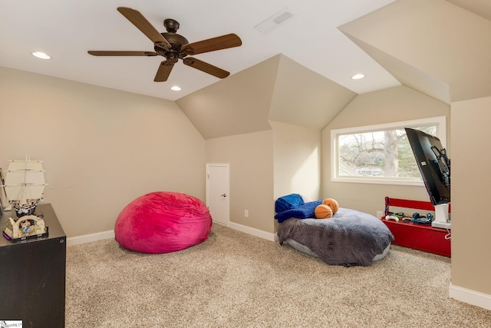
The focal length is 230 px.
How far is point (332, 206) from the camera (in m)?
3.500
